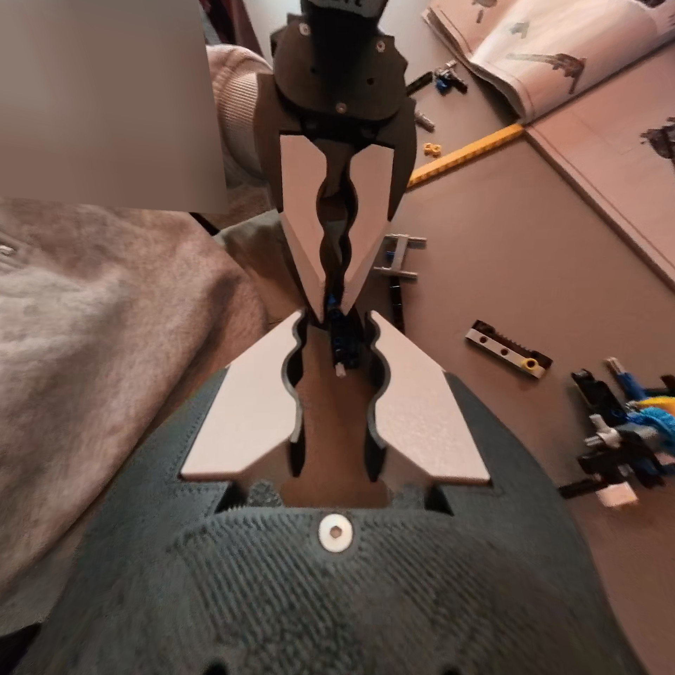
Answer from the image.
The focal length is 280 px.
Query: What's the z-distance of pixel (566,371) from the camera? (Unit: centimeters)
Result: 19.5 centimeters
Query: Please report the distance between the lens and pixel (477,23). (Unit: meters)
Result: 0.268 meters
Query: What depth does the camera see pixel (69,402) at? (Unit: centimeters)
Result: 16.7 centimeters
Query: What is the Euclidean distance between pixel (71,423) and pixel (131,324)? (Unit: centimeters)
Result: 7.3 centimeters
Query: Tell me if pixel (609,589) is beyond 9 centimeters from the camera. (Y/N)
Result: Y
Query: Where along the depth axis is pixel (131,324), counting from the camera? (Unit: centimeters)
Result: 20.8 centimeters
